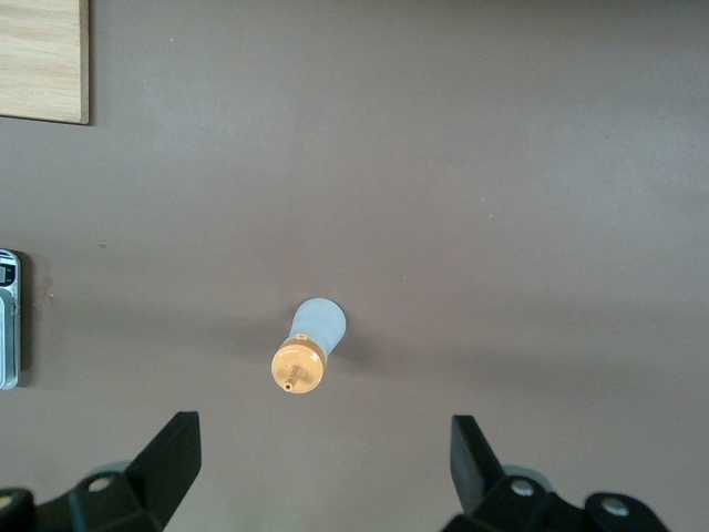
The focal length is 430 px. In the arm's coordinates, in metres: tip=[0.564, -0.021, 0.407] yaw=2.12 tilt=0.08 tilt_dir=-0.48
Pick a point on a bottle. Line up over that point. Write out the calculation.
Bottle: at (318, 327)
Going straight down, the gripper lands at: (366, 264)
Offset right in the image ≈ -0.052 m
Offset up in the image ≈ -0.058 m
Image right, in the arm's axes = (cos(yaw), sin(yaw)) = (cos(2.12), sin(2.12)) = (-0.522, 0.853)
Image up, in the arm's axes = (-sin(yaw), cos(yaw)) = (-0.853, -0.522)
Move = offset right * image right + offset up * image up = -0.052 * (-0.522, 0.853) + (-0.058) * (-0.853, -0.522) = (0.077, -0.014) m
Target = tip + move = (0.564, -0.021) + (0.077, -0.014) = (0.641, -0.035) m
Distance to move = sqrt(0.077^2 + (-0.014)^2) = 0.078 m
Lined up to begin with (within 0.02 m)? 0.078 >= 0.02, so no
